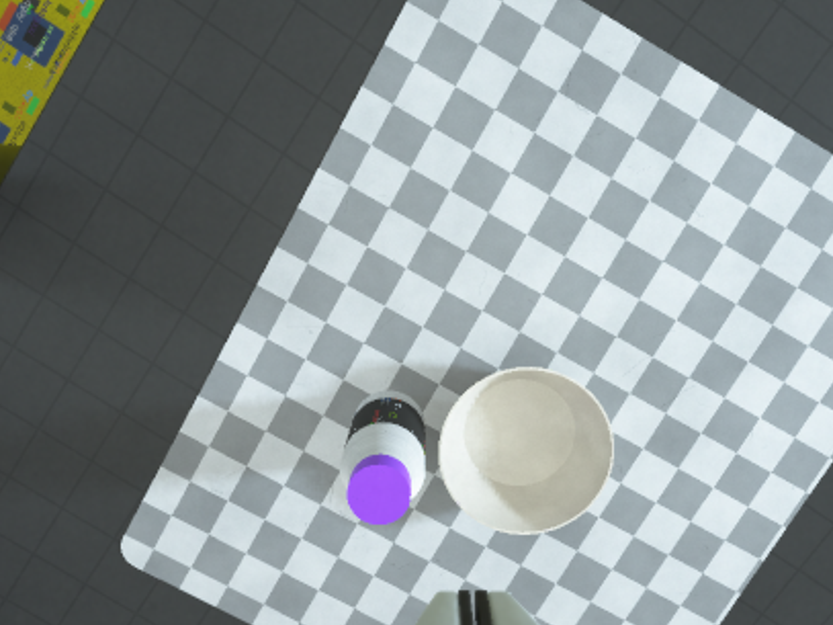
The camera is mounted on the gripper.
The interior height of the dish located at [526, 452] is 3.1 centimeters.
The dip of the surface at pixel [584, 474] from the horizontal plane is 64°.
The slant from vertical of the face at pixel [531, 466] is 90°.
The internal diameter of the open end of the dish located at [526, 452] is 9.4 centimeters.
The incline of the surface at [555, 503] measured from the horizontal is 65°.
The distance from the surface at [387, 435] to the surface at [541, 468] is 12.0 centimeters.
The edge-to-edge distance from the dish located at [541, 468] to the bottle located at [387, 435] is 0.7 centimeters.
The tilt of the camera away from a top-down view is 11°.
